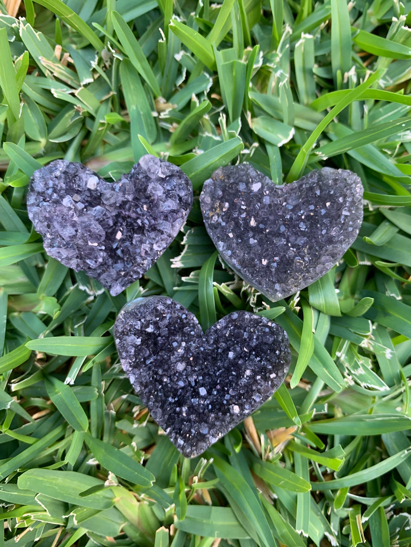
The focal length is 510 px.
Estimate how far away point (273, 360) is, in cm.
17.9
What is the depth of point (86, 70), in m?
0.189
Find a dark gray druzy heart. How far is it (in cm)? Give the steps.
Pixel: (199, 367)
Edges: (115, 342), (276, 388)
Span in the image = √((276 − 115)² + (388 − 342)²) = 167 px
True span ≈ 5.9 cm
Distance = focal length × true span / span in the image = 510 × 5.9 / 167 = 18.0 cm
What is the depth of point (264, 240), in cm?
17.9
